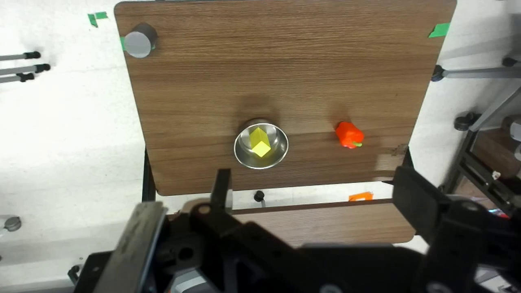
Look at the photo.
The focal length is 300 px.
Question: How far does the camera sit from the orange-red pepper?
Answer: 64.8 centimetres

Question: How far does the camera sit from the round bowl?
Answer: 71.0 centimetres

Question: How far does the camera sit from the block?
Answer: 64.9 centimetres

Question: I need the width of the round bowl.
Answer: 12.7 centimetres

